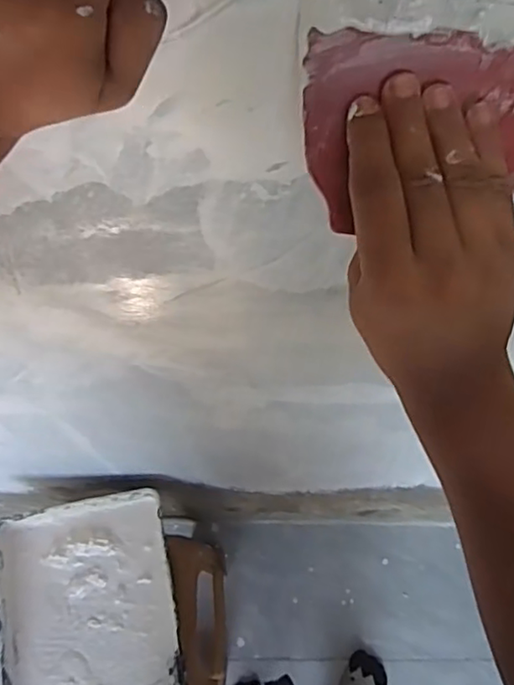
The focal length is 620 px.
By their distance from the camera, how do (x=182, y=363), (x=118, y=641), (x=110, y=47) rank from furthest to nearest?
(x=118, y=641) > (x=182, y=363) > (x=110, y=47)

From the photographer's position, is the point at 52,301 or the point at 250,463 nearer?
the point at 52,301

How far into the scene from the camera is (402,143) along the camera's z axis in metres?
0.278

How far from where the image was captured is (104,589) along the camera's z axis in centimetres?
97.7

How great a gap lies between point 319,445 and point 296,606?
0.686 meters

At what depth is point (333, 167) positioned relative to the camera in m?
0.304

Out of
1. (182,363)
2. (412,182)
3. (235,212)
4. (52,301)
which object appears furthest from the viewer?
(182,363)

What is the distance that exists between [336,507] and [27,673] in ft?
2.145

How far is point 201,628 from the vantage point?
1.196m

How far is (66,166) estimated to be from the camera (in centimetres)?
35.8

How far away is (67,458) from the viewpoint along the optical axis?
970mm

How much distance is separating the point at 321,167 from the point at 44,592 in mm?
917

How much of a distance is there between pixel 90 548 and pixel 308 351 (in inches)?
23.97

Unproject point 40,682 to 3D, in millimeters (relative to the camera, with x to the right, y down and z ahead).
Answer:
(-330, 519, 906)

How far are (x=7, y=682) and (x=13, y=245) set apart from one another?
78.0 centimetres

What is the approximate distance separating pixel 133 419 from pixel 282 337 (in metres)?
0.306

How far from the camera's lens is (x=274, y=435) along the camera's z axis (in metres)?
0.817

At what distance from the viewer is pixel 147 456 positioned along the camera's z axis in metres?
0.956

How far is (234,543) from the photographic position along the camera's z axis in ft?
4.682

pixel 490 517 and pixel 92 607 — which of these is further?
pixel 92 607

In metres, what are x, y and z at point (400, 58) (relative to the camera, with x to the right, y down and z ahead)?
(0.065, -0.129, 0.288)

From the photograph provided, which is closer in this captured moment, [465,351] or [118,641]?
[465,351]

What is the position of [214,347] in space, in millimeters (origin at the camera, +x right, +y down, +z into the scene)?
(-39, 5, 561)
